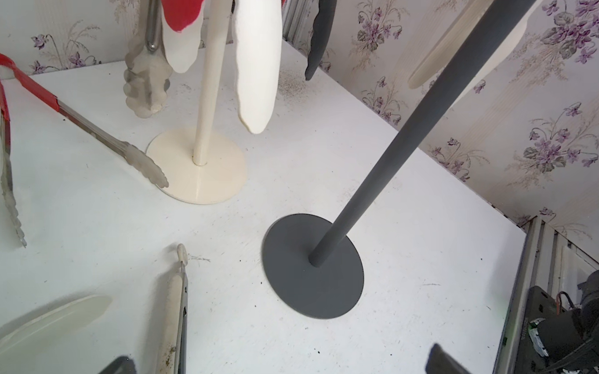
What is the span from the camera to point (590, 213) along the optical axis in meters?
0.621

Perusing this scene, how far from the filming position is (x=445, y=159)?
2.449ft

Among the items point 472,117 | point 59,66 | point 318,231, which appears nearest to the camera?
point 318,231

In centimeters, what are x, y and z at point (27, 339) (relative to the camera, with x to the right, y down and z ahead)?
(-22.7, 12.0, 22.9)

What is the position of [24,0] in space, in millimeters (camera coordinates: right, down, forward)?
(-367, -233, 386)

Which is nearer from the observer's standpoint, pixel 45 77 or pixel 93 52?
pixel 45 77

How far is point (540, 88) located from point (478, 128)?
0.392 ft

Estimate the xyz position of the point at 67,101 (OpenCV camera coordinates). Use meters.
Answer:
(-0.324, -0.111, 0.400)

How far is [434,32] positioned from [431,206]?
1.192ft

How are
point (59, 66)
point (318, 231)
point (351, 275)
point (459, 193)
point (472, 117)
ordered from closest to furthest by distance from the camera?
1. point (351, 275)
2. point (318, 231)
3. point (59, 66)
4. point (459, 193)
5. point (472, 117)

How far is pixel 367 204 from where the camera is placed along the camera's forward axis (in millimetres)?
284

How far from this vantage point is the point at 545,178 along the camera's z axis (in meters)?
0.643

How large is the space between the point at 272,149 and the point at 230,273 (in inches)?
8.80

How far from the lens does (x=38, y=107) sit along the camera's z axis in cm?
37.8

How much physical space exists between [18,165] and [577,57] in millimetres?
857

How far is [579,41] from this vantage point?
1.798 ft

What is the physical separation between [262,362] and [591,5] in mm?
717

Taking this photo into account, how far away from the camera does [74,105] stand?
0.401m

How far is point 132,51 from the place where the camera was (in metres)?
0.253

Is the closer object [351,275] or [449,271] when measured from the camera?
[351,275]

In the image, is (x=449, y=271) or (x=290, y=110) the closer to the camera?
(x=449, y=271)

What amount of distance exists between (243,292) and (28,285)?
200 mm

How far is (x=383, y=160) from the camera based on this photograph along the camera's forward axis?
25.2cm
